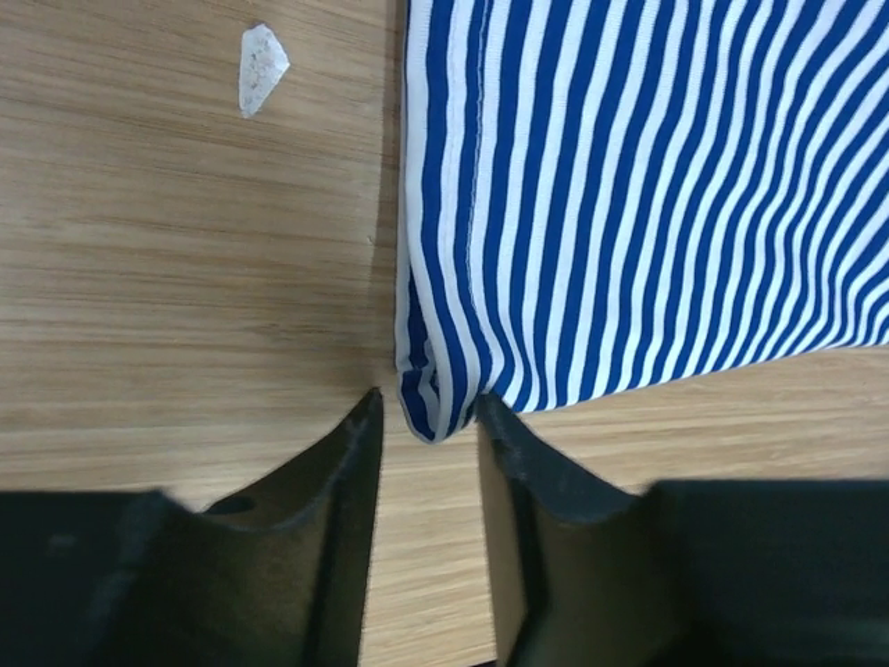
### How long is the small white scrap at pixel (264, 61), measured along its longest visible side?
1.4 centimetres

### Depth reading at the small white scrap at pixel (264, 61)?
10.5 centimetres

